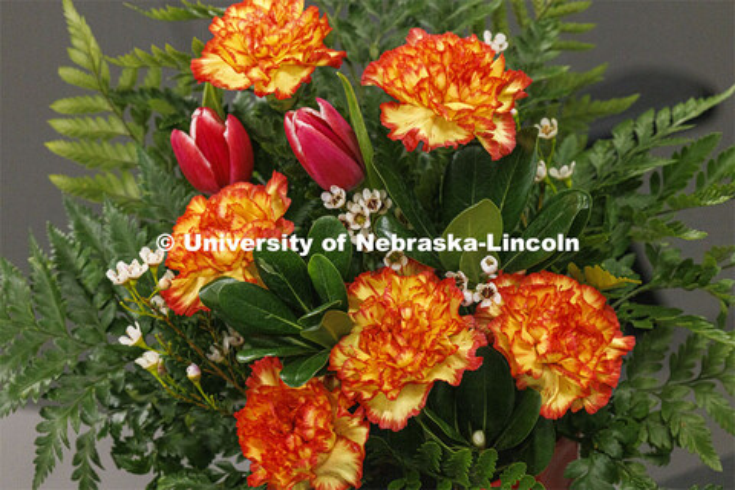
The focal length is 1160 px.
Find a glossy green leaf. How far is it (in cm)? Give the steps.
Location: (360, 130)
Edge pixels: (339, 72), (375, 187)
Size in pixels = √((375 - 339)² + (187 - 72)²) = 121 px
Real size ≈ 5.3 cm
Distance = focal length × real size / size in pixels = 1160 × 5.3 / 121 = 50.8 cm
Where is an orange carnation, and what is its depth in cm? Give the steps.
Location: (447, 92)
Edge pixels: (365, 69), (512, 115)
Size in pixels = √((512 - 365)² + (115 - 69)²) = 154 px
Real size ≈ 6.6 cm
Distance = focal length × real size / size in pixels = 1160 × 6.6 / 154 = 49.7 cm
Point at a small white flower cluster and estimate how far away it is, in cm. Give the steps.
Location: (541, 169)
Edge pixels: (545, 118), (558, 179)
Size in pixels = √((558 - 545)² + (179 - 118)²) = 62 px
Real size ≈ 3.1 cm
Distance = focal length × real size / size in pixels = 1160 × 3.1 / 62 = 58.0 cm
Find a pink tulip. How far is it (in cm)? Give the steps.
Location: (325, 146)
Edge pixels: (299, 109), (354, 187)
Size in pixels = √((354 - 299)² + (187 - 109)²) = 95 px
Real size ≈ 4.2 cm
Distance = focal length × real size / size in pixels = 1160 × 4.2 / 95 = 51.3 cm
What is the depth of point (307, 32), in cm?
53.0
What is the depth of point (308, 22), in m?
0.534
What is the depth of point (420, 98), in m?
0.497
